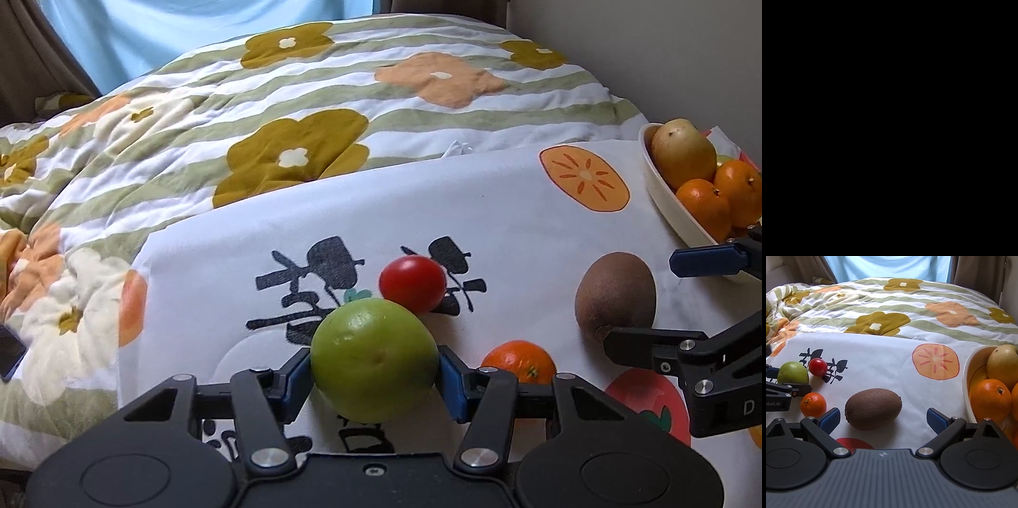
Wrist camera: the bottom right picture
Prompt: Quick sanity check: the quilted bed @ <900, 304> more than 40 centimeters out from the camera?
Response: yes

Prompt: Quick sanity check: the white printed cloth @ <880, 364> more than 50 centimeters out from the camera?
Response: no

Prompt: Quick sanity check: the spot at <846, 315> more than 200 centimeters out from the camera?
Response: no

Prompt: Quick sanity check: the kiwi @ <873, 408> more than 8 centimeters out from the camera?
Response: yes

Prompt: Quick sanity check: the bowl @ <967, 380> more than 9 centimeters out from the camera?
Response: yes

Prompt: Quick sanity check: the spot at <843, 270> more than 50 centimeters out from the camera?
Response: yes

